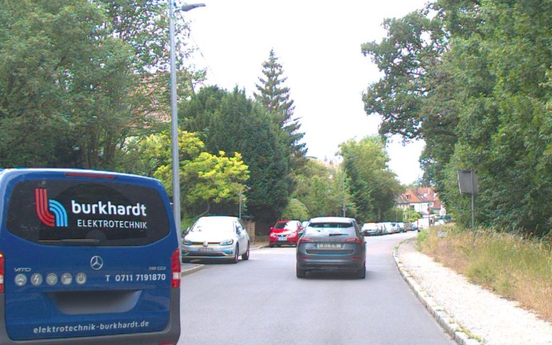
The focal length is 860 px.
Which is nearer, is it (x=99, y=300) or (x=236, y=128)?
(x=99, y=300)

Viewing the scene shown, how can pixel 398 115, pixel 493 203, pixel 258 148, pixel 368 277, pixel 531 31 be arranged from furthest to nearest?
pixel 398 115, pixel 258 148, pixel 493 203, pixel 368 277, pixel 531 31

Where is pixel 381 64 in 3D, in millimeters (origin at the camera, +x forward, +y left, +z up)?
(69563, -8536, 8285)

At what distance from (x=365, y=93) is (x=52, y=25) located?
53.7m

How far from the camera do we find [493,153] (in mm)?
25179

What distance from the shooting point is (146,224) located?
24.8ft

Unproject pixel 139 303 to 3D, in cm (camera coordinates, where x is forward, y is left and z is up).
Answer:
(752, 117, -108)

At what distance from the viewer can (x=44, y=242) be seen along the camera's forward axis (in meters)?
7.04

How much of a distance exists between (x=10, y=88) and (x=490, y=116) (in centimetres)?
1417

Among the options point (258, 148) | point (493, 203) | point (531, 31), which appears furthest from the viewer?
point (258, 148)

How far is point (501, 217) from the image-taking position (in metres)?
33.3

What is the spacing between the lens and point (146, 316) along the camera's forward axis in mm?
7510

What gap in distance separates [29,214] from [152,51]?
20181 mm

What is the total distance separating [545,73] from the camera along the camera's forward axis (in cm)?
1744

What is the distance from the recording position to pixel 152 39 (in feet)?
86.1

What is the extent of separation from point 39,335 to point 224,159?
145 feet

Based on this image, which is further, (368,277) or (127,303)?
(368,277)

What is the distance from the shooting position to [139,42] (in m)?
25.8

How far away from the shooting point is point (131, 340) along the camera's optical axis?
736 cm

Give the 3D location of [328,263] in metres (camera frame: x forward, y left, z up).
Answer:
(20.33, -1.25, -2.06)

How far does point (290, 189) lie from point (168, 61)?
32.0 metres

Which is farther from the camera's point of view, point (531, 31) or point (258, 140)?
point (258, 140)

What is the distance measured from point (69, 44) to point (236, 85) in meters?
30.5
